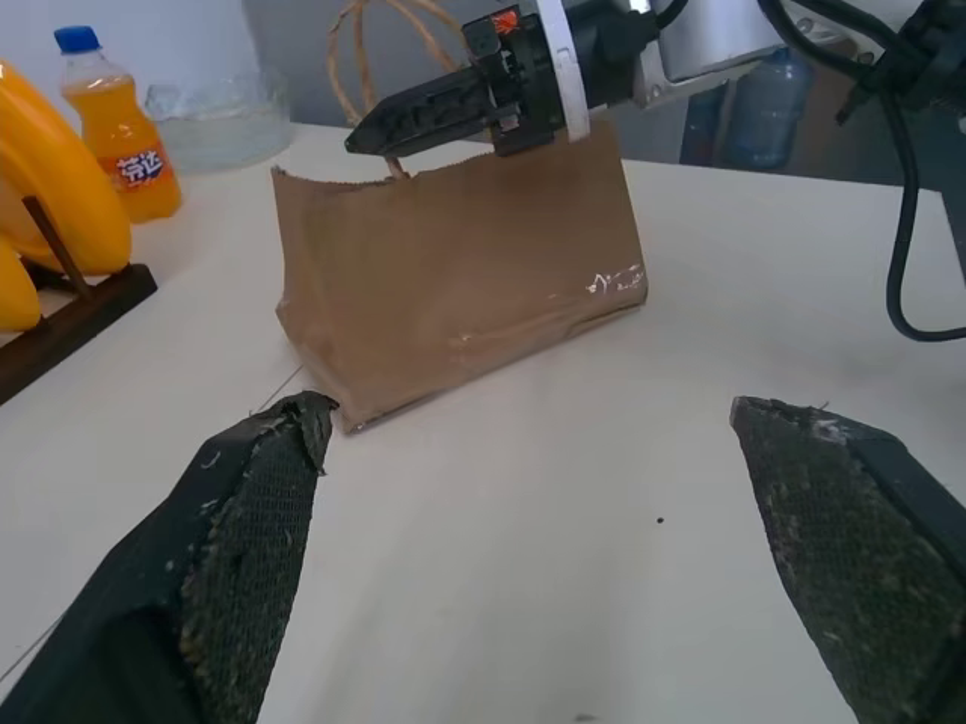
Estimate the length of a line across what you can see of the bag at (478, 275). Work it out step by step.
Actual span ≈ 21.1 cm
Edges: (280, 304), (640, 253)
Span in the image = √((640 - 280)² + (304 - 253)²) = 364 px
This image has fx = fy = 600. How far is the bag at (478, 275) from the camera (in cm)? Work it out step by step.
Distance from the camera = focal length · actual span / span in the image = 600 · 21.1 / 364 = 34.8 cm
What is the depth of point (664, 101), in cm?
25.6
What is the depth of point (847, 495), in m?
0.07
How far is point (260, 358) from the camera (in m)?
0.39
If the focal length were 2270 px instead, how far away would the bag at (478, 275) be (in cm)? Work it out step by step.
Distance from the camera = focal length · actual span / span in the image = 2270 · 21.1 / 364 = 131.6 cm
